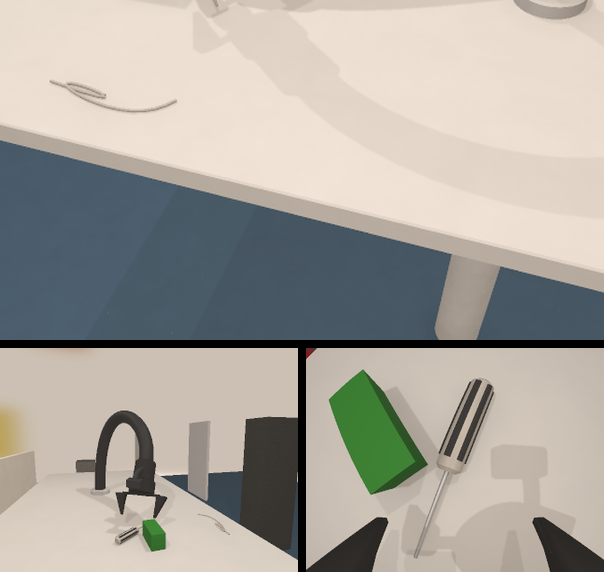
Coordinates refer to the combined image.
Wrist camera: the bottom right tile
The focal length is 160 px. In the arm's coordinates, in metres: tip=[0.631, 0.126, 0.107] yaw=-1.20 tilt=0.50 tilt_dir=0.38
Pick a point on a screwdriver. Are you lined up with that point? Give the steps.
Screwdriver: pixel (460, 437)
Where the gripper would land: (460, 509)
Offset right in the picture ≈ 0.000 m
Offset up in the picture ≈ 0.055 m
Picture right, in the arm's axes = (cos(yaw), sin(yaw)) = (cos(-1.20), sin(-1.20)) = (0.362, -0.932)
Picture up, in the arm's axes = (-sin(yaw), cos(yaw)) = (0.932, 0.362)
Move = offset right × picture right + offset up × picture up = 0.000 × (0.362, -0.932) + 0.055 × (0.932, 0.362) = (0.051, 0.020) m
Target = tip + move = (0.631, 0.126) + (0.051, 0.020) = (0.682, 0.146) m
Distance to move = √(0.051² + 0.020²) = 0.055 m
Lined up (within 0.02 m)? 0.055 ≥ 0.02, so no
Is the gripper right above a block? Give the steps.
Block: pixel (375, 435)
Where the gripper would land: (460, 509)
Offset right in the picture ≈ -0.052 m
Offset up in the picture ≈ 0.054 m
Picture right, in the arm's axes = (cos(yaw), sin(yaw)) = (cos(-1.20), sin(-1.20)) = (0.362, -0.932)
Picture up, in the arm's axes = (-sin(yaw), cos(yaw)) = (0.932, 0.362)
Move = offset right × picture right + offset up × picture up = -0.052 × (0.362, -0.932) + 0.054 × (0.932, 0.362) = (0.032, 0.068) m
Target = tip + move = (0.631, 0.126) + (0.032, 0.068) = (0.663, 0.194) m
Distance to move = √(0.032² + 0.068²) = 0.075 m
Lined up (within 0.02 m)? 0.075 ≥ 0.02, so no
